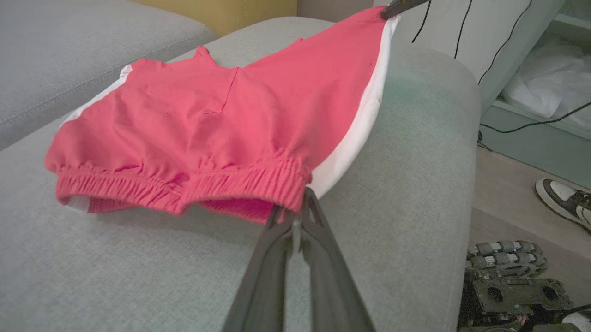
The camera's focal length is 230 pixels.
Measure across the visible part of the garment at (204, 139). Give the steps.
True size ≈ 24.5 cm
Endpoints: (56, 173), (380, 100)
Apparent size = √((380 - 56)² + (173 - 100)²) = 332 px
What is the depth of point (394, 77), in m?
0.338
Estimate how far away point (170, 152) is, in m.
0.186
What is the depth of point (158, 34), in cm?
49.6
